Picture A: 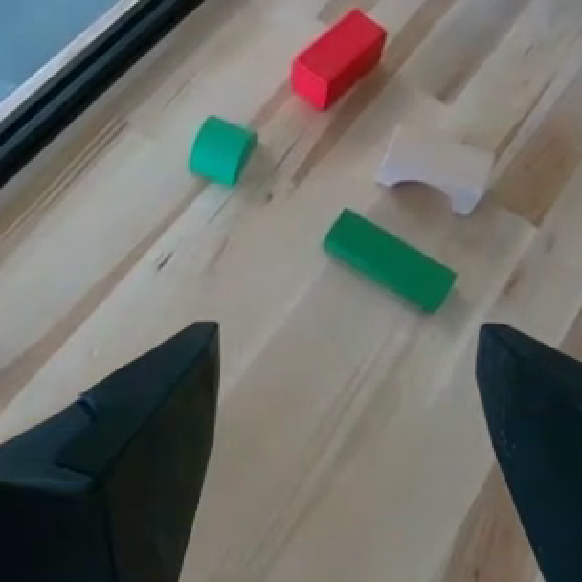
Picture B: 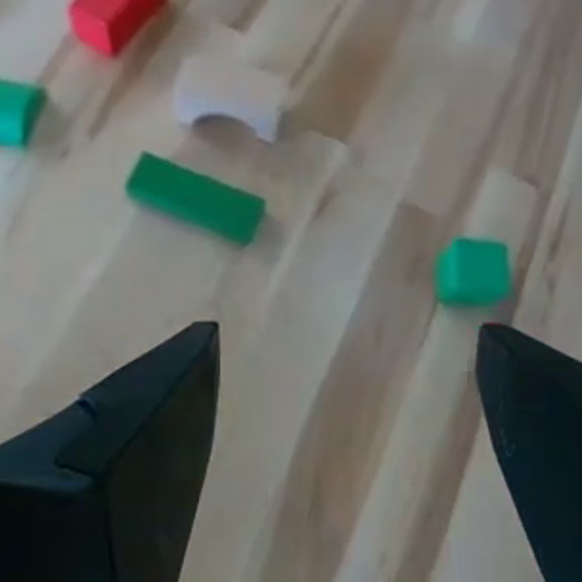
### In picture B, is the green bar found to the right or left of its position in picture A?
Left.

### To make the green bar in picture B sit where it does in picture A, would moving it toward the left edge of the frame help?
No.

